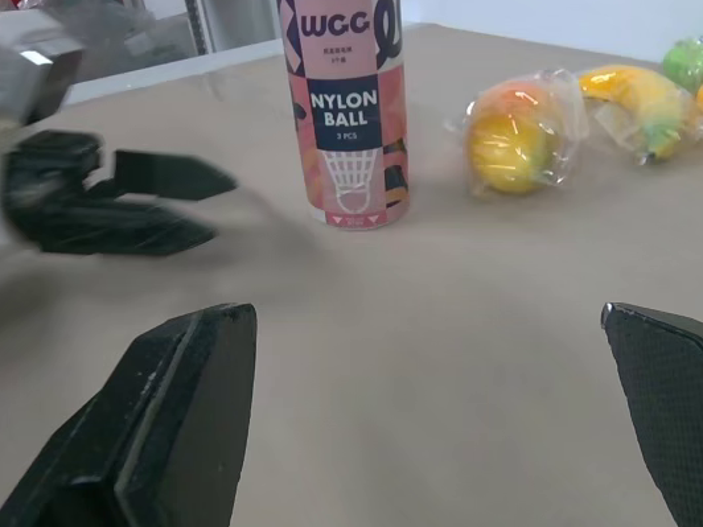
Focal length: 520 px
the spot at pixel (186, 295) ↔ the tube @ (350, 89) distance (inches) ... 5.6
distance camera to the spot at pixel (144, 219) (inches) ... 11.1
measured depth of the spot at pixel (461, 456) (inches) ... 7.1
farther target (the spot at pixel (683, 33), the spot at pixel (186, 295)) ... spot at pixel (683, 33)
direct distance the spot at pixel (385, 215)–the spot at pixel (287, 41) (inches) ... 4.5
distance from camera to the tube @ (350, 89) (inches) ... 11.2
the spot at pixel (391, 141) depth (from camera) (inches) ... 12.1
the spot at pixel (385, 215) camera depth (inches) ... 12.9
